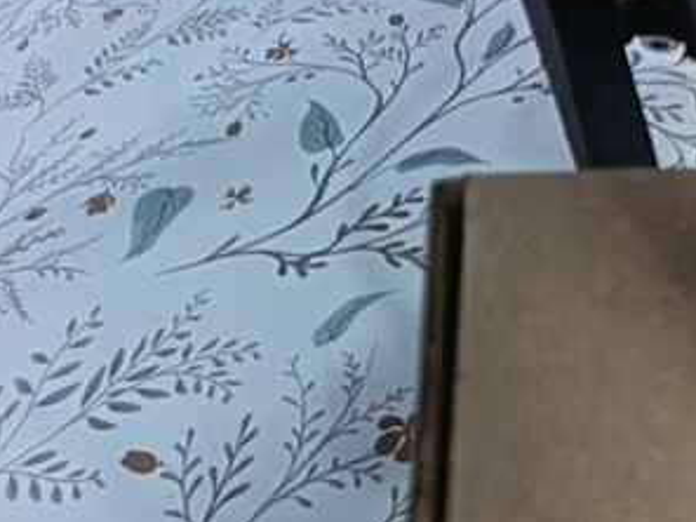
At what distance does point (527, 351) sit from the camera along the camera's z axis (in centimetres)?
5.9

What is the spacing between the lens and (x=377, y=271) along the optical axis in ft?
0.686

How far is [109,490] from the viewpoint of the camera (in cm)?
17.5

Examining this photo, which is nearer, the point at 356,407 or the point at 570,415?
the point at 570,415

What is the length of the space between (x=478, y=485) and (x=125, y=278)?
188mm

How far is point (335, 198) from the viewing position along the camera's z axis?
0.768 feet

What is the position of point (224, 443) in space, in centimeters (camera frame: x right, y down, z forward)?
(-2.8, 4.1, 17.9)

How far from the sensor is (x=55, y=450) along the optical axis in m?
0.186

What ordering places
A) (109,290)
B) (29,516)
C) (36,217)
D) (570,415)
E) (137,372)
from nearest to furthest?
1. (570,415)
2. (29,516)
3. (137,372)
4. (109,290)
5. (36,217)

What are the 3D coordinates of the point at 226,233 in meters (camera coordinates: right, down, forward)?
(-0.035, -0.008, 0.231)

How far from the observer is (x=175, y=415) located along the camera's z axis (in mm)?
188

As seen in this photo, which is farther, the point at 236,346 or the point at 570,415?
the point at 236,346

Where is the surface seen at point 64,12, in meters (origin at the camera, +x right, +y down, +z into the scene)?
(-0.146, -0.126, 0.381)

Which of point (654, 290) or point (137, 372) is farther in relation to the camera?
point (137, 372)

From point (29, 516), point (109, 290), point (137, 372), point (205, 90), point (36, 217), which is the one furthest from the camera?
point (205, 90)

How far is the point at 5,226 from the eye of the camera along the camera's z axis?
0.256m

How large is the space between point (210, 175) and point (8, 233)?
72 millimetres

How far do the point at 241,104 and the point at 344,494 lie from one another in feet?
0.528

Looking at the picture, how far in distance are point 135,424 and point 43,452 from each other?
2.5cm

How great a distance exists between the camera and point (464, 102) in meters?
0.258

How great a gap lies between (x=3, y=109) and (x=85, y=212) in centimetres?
10.3

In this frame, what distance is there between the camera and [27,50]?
0.357 metres

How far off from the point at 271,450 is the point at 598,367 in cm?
12.9
